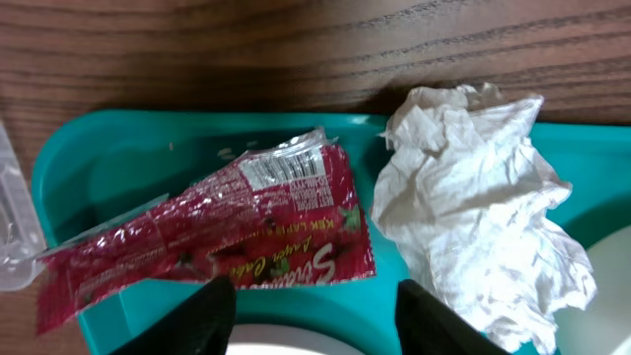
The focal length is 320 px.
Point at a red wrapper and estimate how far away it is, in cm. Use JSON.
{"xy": [263, 226], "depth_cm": 13.8}
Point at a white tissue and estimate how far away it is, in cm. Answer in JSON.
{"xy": [469, 186], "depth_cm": 10.0}
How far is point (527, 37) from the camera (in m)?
0.119
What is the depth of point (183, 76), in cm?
13.1
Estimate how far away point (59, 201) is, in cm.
14.4
